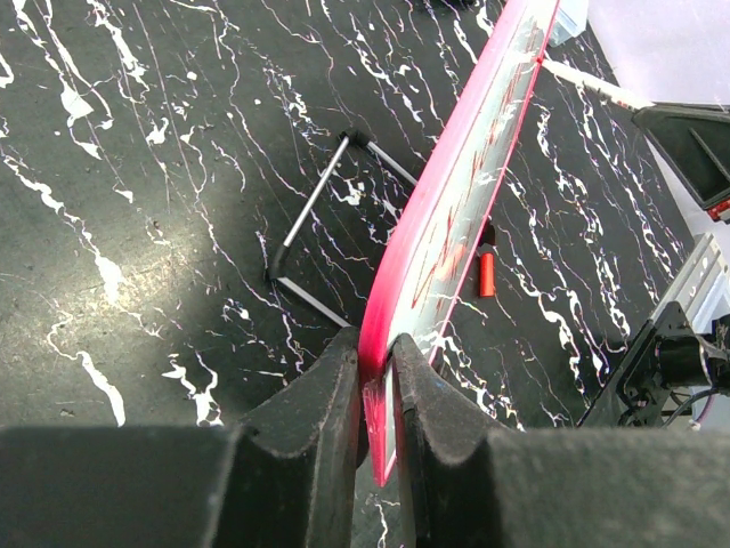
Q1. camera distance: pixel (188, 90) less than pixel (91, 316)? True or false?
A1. False

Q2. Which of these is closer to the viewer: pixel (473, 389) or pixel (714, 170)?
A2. Pixel (714, 170)

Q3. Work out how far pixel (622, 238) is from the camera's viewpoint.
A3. Roughly 62.2 centimetres

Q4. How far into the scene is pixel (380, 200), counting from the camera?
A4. Roughly 42.0 centimetres

